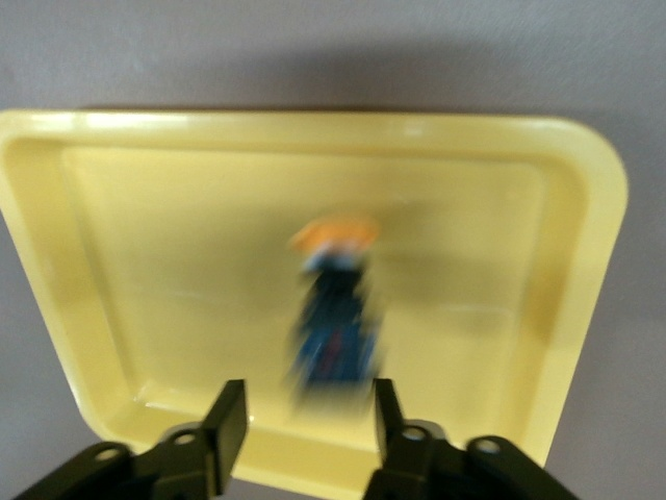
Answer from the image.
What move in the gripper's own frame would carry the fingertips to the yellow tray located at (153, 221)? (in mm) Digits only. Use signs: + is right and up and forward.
-103, 68, 98
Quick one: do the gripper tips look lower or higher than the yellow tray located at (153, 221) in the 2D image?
lower
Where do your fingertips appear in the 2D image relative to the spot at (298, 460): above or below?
above
